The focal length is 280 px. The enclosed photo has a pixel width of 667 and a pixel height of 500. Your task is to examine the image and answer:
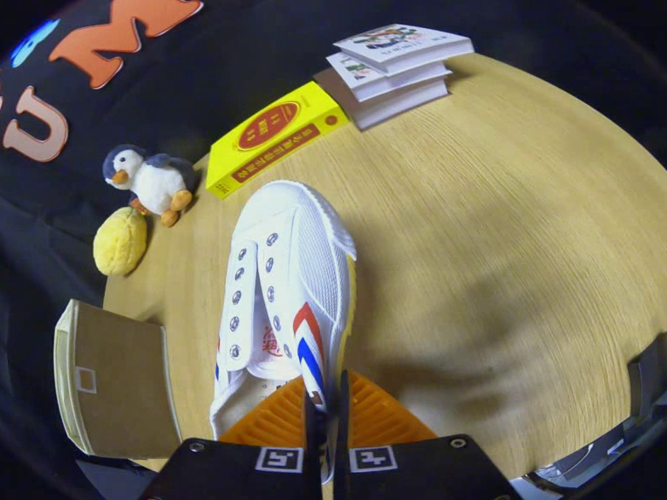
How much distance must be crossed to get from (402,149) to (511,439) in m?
0.362

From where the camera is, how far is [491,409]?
0.154 metres

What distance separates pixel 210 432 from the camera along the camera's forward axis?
248 millimetres

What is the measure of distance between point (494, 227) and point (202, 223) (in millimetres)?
436

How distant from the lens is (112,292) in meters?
0.558

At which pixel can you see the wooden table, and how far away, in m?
[521, 242], 0.205 m

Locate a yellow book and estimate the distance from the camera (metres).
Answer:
(273, 137), 0.401 metres

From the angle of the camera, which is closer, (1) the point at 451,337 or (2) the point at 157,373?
(1) the point at 451,337

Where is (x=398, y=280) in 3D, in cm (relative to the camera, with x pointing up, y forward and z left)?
(-3.1, 24.6, -5.9)

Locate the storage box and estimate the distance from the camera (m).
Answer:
(117, 382), 0.240 m

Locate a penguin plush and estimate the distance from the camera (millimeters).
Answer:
(153, 180), 454 millimeters

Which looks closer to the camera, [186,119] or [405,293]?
[405,293]

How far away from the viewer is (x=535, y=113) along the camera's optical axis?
24.2 centimetres

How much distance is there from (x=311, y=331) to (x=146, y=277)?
51.9 centimetres

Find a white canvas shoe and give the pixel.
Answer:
[283,285]

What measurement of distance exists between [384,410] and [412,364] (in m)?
0.120

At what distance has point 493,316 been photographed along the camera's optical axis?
0.191 m

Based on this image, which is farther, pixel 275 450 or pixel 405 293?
pixel 405 293

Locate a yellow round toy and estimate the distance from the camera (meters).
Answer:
(121,241), 0.481 meters

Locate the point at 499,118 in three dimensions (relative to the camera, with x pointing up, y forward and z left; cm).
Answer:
(18.9, 26.5, -20.6)

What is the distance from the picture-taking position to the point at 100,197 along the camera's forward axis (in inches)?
29.26

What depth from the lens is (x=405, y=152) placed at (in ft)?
1.024

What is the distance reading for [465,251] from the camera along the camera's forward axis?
0.750 ft
